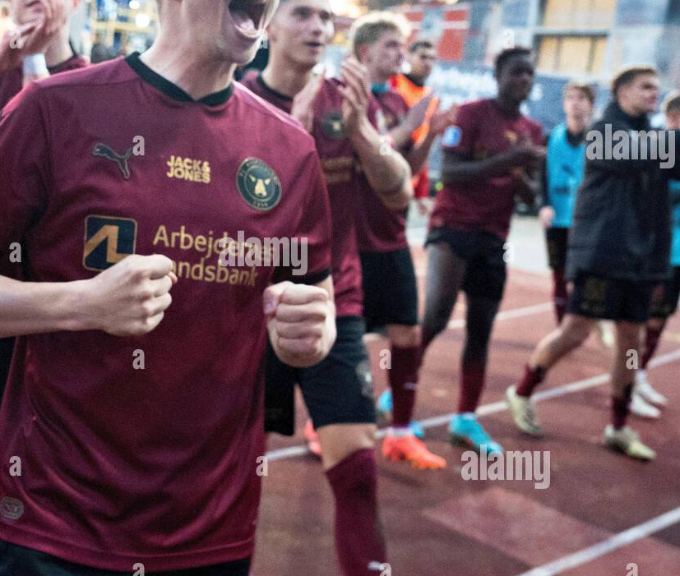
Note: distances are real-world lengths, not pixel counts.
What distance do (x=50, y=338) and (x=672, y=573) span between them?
3922 millimetres

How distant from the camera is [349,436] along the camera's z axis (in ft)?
11.4

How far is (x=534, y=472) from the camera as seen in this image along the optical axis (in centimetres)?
609

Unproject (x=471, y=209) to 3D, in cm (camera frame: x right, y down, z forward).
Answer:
(79, -48, 607)

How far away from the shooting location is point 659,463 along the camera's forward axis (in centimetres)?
659

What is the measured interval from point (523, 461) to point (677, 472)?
102cm

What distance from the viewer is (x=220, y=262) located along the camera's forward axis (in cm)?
193

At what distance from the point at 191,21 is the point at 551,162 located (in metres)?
7.08

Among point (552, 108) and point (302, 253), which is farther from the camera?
point (552, 108)

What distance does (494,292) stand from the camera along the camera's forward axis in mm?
6158

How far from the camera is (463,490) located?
556 centimetres

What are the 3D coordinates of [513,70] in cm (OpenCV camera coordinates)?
(106, -133, 618)

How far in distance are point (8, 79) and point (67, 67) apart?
0.69 feet

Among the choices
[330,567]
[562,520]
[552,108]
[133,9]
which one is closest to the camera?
[330,567]

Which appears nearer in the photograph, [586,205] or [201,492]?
[201,492]

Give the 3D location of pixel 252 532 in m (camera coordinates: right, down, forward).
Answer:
(-0.19, 0.52, 2.11)

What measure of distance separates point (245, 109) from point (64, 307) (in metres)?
0.63

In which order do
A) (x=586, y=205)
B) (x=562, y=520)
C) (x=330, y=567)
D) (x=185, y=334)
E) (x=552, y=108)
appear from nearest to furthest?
(x=185, y=334) → (x=330, y=567) → (x=562, y=520) → (x=586, y=205) → (x=552, y=108)

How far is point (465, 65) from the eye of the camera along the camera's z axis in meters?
21.3

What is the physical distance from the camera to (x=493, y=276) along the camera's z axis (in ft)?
20.0

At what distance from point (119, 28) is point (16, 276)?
43421 millimetres

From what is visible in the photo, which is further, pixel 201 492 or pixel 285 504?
pixel 285 504

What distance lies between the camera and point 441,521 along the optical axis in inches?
200
